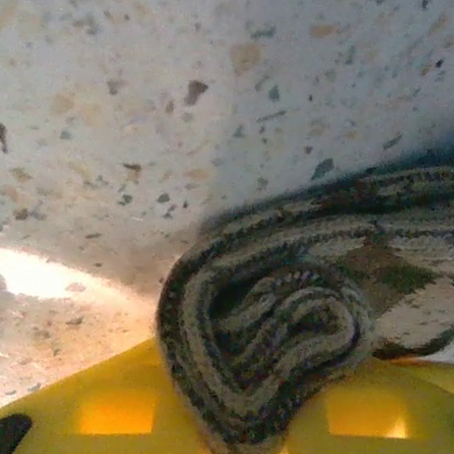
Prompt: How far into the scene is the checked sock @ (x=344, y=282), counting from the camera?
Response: 82 mm

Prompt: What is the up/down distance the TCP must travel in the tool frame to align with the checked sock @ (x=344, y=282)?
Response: 19 mm up

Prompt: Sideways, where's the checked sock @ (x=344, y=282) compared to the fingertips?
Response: 16 mm to the right

